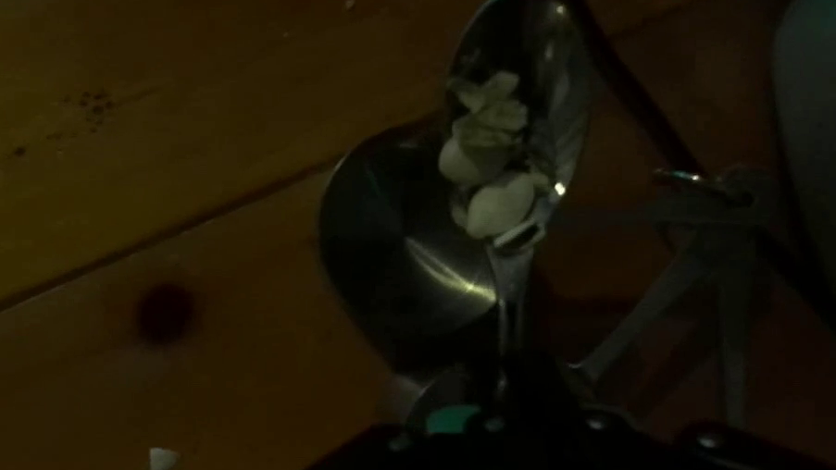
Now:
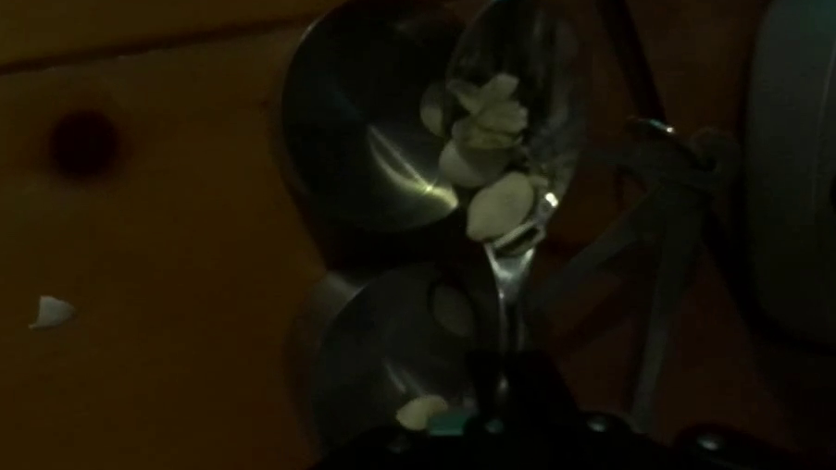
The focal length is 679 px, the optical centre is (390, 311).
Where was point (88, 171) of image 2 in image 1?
[171, 334]
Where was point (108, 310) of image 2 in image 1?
[208, 450]
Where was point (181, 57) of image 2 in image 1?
[232, 219]
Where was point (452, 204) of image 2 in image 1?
[491, 299]
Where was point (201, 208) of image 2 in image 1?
[272, 344]
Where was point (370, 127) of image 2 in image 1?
[408, 239]
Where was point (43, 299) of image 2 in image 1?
[151, 451]
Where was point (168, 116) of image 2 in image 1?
[230, 271]
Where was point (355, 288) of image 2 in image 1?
[423, 385]
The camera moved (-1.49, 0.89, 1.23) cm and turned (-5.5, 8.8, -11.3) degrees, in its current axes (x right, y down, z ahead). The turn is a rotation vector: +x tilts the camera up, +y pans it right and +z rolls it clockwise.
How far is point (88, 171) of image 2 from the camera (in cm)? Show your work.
In image 1: (171, 334)
Lens distortion: small
Without the rotation = (171, 334) rotated by (5.5, -8.8, 11.3) degrees = (54, 211)
Shift in y = 211 - 171 = 40 px
Pixels from centre = 211 - 311 = -100 px
Depth = (focal length · move down - pixels from centre · move ahead) / shift = (679 · 0.89 - (-100) · 1.23) / 40 = (604.31 - (-123)) / 40 = 727.31 / 40 = 18.2 cm
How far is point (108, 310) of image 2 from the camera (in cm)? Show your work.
In image 1: (208, 450)
Lens distortion: small
Without the rotation = (208, 450) rotated by (5.5, -8.8, 11.3) degrees = (75, 339)
Shift in x = 75 - 108 = -33 px
Pixels from centre = 75 - 390 = -315 px
Depth = (focal length · move right - pixels from centre · move ahead) / shift = (679 · (-1.49) - (-315) · 1.23) / (-33) = (-1011.71 - (-387.45)) / (-33) = -624.26 / (-33) = 18.9 cm
